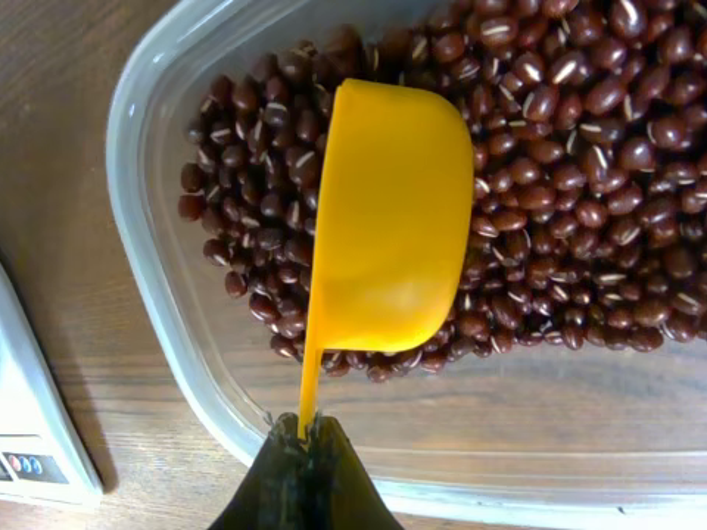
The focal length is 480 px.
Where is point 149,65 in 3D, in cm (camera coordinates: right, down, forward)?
(-4.5, -4.4, 10.1)

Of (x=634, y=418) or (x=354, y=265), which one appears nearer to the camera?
(x=354, y=265)

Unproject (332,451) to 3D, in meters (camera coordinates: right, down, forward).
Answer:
(-0.004, 0.029, 0.076)

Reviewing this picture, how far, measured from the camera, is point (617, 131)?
10.3 cm

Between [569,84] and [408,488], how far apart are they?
16.1 cm

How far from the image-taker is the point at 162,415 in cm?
25.1

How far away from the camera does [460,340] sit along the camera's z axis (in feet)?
0.462

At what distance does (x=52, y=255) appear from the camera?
254 mm

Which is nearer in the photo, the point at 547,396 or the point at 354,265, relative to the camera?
the point at 354,265

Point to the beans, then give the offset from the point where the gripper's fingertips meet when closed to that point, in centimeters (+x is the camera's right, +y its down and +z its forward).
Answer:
(613, 177), offset (6.4, -5.4, 1.3)

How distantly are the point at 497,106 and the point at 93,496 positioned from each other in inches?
12.57

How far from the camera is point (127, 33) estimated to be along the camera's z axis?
7.54 inches

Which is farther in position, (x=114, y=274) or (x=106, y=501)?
(x=106, y=501)

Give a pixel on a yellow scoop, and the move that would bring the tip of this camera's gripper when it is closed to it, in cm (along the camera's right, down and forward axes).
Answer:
[392, 237], offset (1.6, -4.0, 0.2)

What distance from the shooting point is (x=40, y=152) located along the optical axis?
234 mm

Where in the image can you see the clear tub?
(143, 164)

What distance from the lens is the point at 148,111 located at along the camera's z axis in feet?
0.349

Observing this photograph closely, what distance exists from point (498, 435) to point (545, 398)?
23 millimetres

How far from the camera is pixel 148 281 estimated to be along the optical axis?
11.9cm
